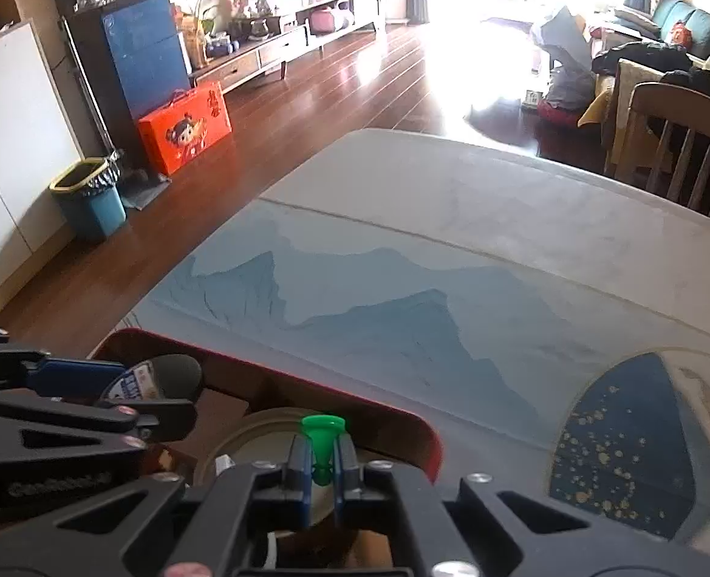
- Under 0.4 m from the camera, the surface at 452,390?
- yes
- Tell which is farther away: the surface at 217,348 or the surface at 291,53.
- the surface at 291,53
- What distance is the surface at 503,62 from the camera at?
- 2.77 m
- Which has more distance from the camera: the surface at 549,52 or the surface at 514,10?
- the surface at 514,10
